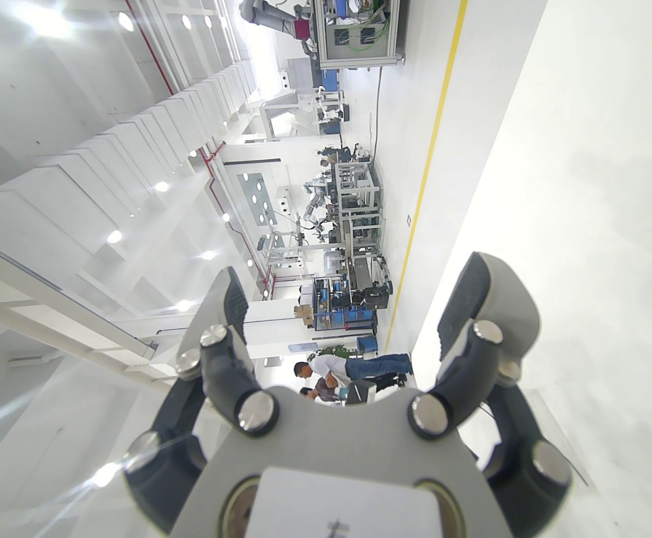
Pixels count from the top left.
(1) How much farther from the camera is the surface at (299, 326) than the surface at (450, 234)? (Unit: m) Leave out the unit.
Solution: 3.11
(2) Which has more distance from the camera: the surface at (590, 28) or the surface at (357, 284)?
Solution: surface at (357, 284)
(3) depth from camera for the surface at (566, 72)
(Unit: m) Leave out the unit.
Solution: 0.22
(4) How far back from the lens is the surface at (401, 302)? (Unit: m) Leave out the unit.
Solution: 3.34
(5) I want to know how far the surface at (354, 194) is from the camera. (Unit: m) Leave out the unit.
Solution: 4.22
